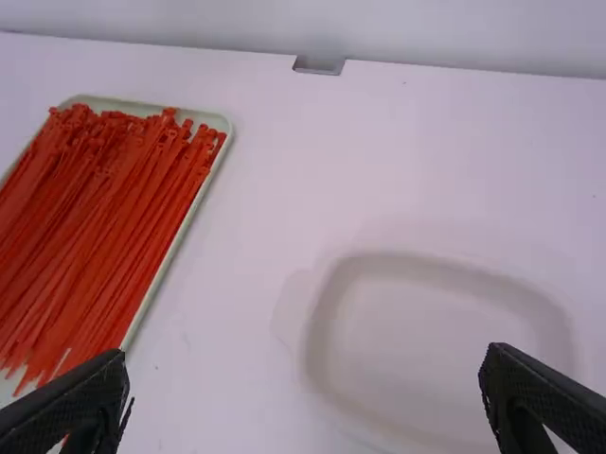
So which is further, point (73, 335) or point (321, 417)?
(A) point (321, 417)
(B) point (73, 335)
(B)
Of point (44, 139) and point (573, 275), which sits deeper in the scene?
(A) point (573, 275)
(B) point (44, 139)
(B)
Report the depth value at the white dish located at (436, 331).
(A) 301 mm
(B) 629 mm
(A)
